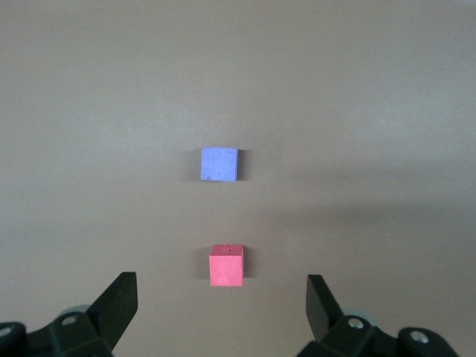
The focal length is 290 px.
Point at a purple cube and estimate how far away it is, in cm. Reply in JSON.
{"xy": [219, 163], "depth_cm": 50.8}
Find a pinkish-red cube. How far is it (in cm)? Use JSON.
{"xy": [226, 265], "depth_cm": 52.8}
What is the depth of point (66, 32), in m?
0.554
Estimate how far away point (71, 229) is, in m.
0.596
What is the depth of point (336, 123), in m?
0.550
